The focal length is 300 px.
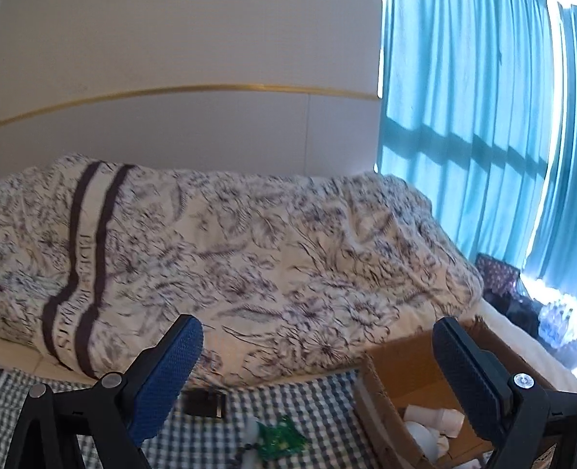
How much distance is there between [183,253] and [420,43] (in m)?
1.421

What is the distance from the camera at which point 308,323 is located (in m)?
0.546

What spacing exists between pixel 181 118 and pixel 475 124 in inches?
60.07

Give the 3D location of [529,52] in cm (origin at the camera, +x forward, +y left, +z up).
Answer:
(121.8, -156.5, 124.0)

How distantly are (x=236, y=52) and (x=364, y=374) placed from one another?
1181 mm

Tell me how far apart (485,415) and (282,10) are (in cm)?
135.5

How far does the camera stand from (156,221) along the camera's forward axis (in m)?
0.724

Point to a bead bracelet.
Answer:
(241,465)

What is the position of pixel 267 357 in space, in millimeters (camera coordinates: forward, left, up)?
(500, 41, -217)

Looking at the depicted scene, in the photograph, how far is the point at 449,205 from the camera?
1.525 meters

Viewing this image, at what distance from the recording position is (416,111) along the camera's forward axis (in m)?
1.319

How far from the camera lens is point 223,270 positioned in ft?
2.202

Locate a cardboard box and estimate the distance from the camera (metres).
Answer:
(405, 363), 0.413 metres

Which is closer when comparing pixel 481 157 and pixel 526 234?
pixel 481 157

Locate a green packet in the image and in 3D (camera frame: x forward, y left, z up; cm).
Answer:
[279, 436], at (37.6, 2.1, -30.2)

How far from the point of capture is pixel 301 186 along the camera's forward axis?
2.764ft

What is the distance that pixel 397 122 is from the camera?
4.333 ft

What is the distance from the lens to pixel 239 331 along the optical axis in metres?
0.522

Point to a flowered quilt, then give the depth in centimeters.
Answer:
(230,252), 71.1 centimeters

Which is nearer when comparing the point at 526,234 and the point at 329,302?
the point at 329,302

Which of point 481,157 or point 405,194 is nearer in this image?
point 405,194
